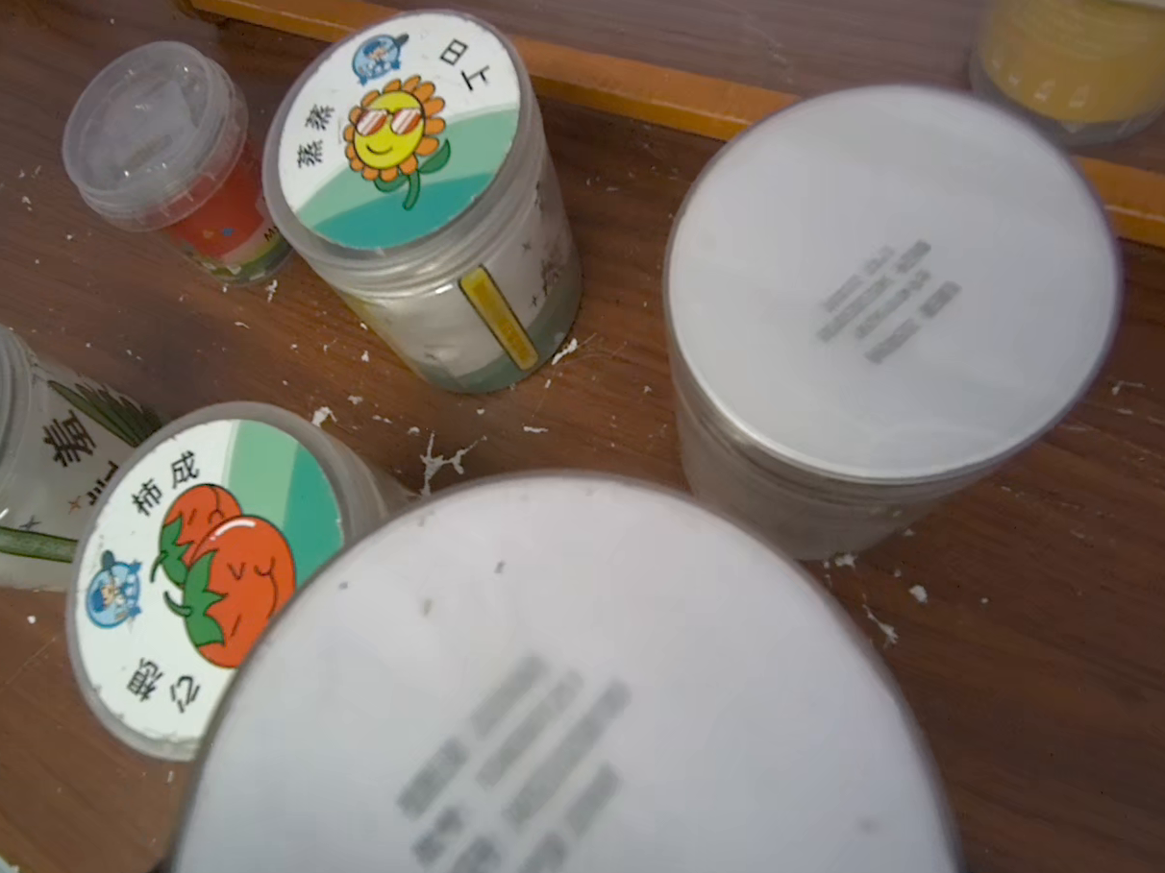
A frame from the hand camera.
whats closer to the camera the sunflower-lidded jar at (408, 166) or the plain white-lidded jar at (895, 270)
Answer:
the plain white-lidded jar
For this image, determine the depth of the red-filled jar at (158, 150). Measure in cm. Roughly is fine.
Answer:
25 cm
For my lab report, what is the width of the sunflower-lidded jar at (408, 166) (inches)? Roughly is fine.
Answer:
3 in
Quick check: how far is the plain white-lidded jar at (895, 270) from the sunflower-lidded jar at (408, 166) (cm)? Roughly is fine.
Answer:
13 cm
